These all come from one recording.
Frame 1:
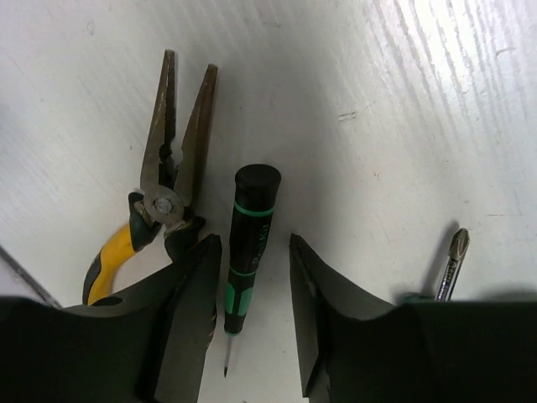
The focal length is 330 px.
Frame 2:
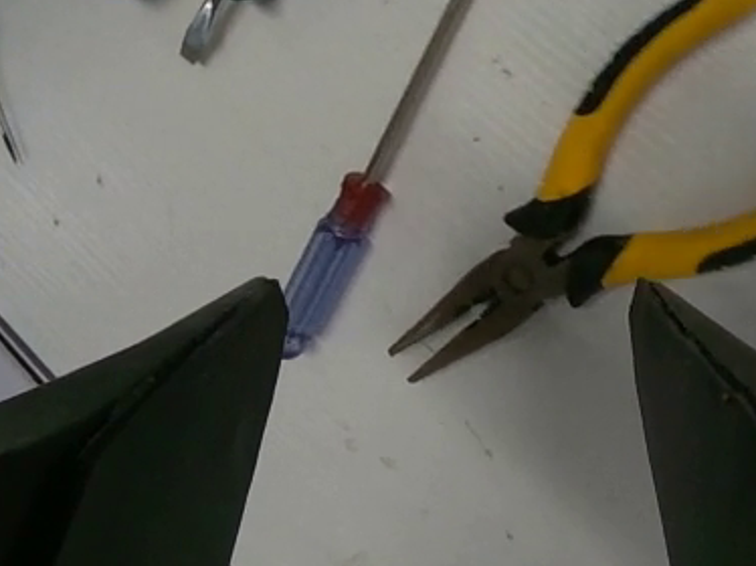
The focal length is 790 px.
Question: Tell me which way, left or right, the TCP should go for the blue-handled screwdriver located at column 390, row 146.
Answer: Left, as far as I can tell.

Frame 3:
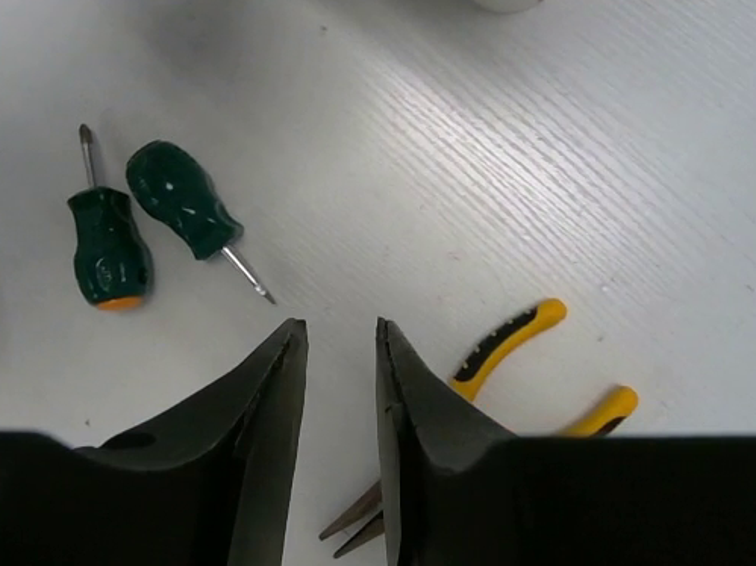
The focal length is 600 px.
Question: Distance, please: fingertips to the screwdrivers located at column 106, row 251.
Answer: I estimate 0.181 metres.

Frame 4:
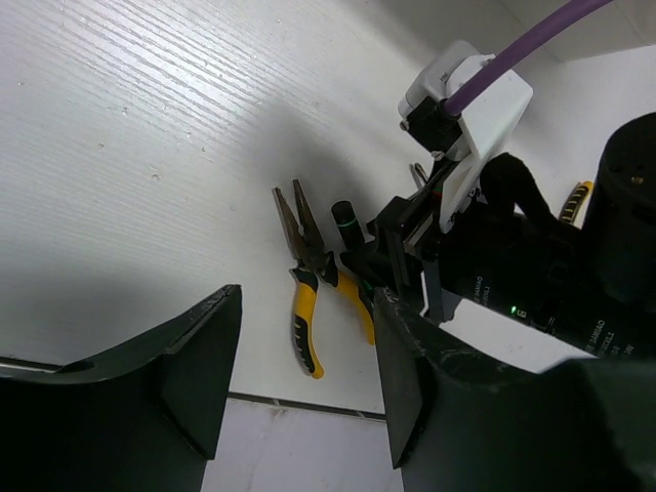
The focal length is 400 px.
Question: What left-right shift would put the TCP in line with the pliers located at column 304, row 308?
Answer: I'd say 0.007 metres to the left.

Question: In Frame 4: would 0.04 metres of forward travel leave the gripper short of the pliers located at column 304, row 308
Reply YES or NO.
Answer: YES

